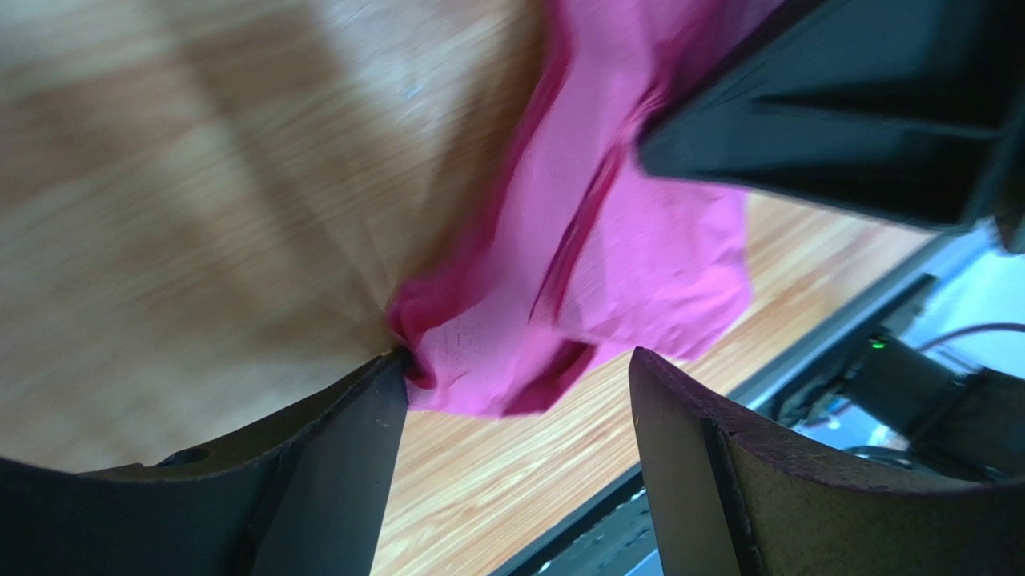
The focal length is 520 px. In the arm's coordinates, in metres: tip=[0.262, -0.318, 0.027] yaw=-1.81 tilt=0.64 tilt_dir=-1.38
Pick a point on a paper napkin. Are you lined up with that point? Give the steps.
Paper napkin: pixel (577, 288)
Going straight down, the gripper lands at: (500, 341)
Offset right in the image ≈ 0.026 m
Offset up in the image ≈ 0.011 m
Image right, in the arm's axes = (cos(yaw), sin(yaw)) = (cos(-1.81), sin(-1.81)) = (-0.237, -0.972)
Image up, in the arm's axes = (-sin(yaw), cos(yaw)) = (0.972, -0.237)
Move = offset right * image right + offset up * image up = 0.026 * (-0.237, -0.972) + 0.011 * (0.972, -0.237) = (0.005, -0.028) m
Goal = tip + move = (0.262, -0.318) + (0.005, -0.028) = (0.267, -0.346) m
Distance to move = sqrt(0.005^2 + (-0.028)^2) = 0.028 m
Lined up (within 0.02 m)? 0.028 >= 0.02, so no
